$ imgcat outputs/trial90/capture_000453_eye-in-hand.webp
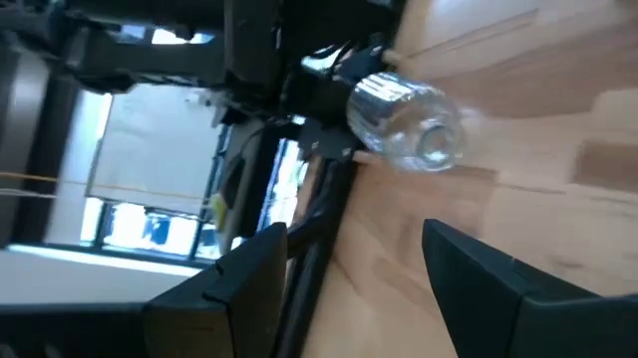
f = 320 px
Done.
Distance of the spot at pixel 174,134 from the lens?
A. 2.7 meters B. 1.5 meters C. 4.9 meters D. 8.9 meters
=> A
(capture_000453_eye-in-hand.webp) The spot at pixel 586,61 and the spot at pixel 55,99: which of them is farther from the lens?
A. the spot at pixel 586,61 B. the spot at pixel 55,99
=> B
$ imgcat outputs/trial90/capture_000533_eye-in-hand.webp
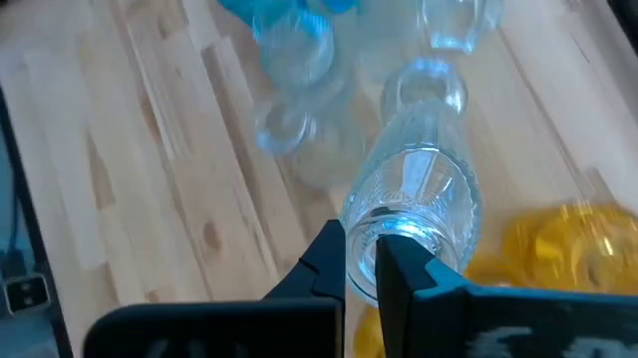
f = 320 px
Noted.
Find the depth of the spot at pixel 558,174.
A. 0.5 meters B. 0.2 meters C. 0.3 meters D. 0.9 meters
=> C
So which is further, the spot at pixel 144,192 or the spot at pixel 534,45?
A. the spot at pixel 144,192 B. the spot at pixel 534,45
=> A
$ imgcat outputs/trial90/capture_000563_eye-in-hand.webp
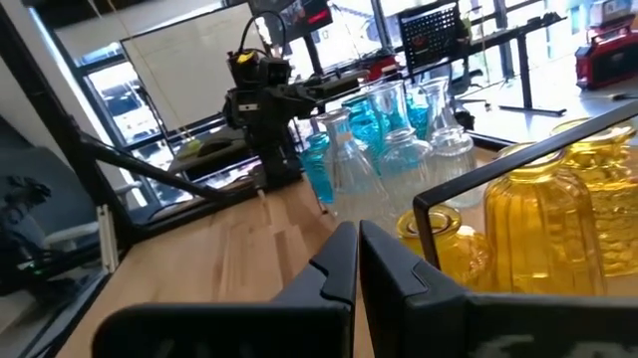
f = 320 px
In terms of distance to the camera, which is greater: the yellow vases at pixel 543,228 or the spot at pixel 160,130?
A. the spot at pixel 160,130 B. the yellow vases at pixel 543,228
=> A
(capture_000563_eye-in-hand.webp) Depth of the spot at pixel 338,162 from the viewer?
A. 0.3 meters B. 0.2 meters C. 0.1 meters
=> A
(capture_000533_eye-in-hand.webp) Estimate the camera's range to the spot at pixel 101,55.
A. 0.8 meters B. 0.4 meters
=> B
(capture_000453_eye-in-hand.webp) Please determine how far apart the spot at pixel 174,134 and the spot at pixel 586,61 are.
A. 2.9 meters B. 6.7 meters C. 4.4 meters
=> A
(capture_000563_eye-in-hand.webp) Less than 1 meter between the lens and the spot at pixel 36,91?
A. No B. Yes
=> B
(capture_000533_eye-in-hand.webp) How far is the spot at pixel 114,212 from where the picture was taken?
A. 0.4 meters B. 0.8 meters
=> A
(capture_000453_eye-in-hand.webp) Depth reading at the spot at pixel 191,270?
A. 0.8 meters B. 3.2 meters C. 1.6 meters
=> B
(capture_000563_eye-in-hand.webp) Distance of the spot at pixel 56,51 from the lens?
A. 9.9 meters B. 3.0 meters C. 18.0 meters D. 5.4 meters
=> B
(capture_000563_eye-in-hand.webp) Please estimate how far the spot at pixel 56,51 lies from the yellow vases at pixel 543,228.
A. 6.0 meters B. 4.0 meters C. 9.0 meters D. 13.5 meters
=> B
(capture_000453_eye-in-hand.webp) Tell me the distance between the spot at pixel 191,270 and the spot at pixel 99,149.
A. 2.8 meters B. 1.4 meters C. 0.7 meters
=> B
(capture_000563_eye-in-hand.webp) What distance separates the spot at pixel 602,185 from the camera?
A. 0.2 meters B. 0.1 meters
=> A
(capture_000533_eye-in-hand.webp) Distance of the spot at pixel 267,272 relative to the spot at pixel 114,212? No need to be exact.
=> 0.2 meters.
